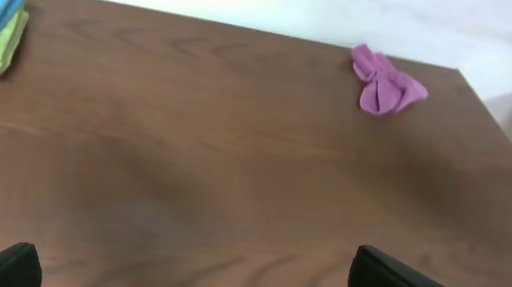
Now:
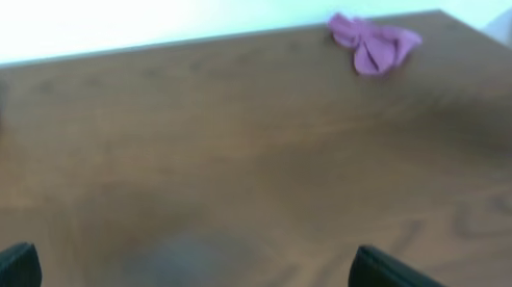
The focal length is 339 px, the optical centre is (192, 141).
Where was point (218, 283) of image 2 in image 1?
[176, 250]
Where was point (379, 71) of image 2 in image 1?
[379, 112]
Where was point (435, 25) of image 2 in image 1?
[446, 85]
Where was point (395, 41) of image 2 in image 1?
[404, 89]
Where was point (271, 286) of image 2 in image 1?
[217, 266]
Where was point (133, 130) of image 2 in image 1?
[145, 96]
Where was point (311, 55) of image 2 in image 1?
[325, 76]
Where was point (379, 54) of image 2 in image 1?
[385, 96]
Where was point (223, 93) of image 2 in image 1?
[234, 86]
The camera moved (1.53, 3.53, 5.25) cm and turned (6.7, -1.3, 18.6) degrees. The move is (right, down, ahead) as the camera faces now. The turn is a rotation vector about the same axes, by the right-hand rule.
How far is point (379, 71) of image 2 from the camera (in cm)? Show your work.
Same point in image 1: (379, 112)
Lens distortion: small
Without the rotation = (379, 112) rotated by (-6.7, 1.3, -18.6) degrees = (374, 92)
Shift in y = 92 - 71 = 21 px
Pixels from centre = 92 - 141 = -49 px
Depth = (focal length · move down - pixels from centre · move ahead) / shift = (339 · 3.53 - (-49) · 5.25) / 21 = (1196.67 - (-257.25)) / 21 = 1453.92 / 21 = 69.2 cm
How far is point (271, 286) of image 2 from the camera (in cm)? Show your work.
Same point in image 1: (217, 266)
Lens distortion: small
Without the rotation = (217, 266) rotated by (-6.7, 1.3, -18.6) degrees = (273, 296)
Shift in y = 296 - 286 = 10 px
Pixels from centre = 296 - 141 = 155 px
Depth = (focal length · move down - pixels from centre · move ahead) / shift = (339 · 3.53 - 155 · 5.25) / 10 = (1196.67 - 813.75) / 10 = 382.92 / 10 = 38.3 cm
